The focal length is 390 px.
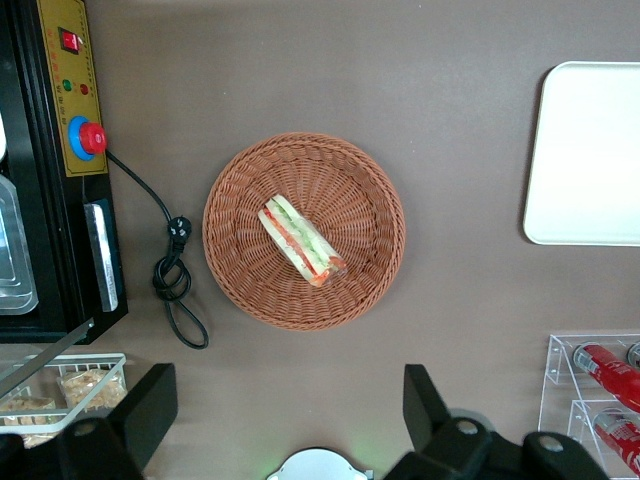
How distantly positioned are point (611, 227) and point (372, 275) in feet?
1.259

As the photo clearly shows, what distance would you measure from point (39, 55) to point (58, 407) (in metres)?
0.592

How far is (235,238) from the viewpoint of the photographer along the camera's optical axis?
60.3cm

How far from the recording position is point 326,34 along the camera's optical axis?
54.5cm

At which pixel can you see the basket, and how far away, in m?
(370, 200), 0.581 m

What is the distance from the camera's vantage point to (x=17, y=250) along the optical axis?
0.512 metres

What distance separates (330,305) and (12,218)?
1.473 ft

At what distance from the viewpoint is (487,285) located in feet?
2.071

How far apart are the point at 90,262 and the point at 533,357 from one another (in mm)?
713

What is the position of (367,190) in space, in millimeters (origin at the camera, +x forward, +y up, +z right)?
(572, 81, 66)

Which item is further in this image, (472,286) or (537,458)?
(472,286)

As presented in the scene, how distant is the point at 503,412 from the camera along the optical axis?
0.688 m

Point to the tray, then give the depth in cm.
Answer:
(590, 150), 57.6 cm

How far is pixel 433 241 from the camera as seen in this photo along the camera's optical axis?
24.20 inches

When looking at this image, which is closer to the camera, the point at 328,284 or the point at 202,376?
the point at 328,284

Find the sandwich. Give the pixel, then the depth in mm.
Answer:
[300, 240], 518 mm

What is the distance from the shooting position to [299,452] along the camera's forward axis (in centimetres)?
69.8

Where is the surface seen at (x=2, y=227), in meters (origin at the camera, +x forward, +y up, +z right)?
(0.512, 0.024, -0.425)

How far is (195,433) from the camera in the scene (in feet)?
2.328

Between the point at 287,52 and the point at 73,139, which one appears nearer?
the point at 73,139
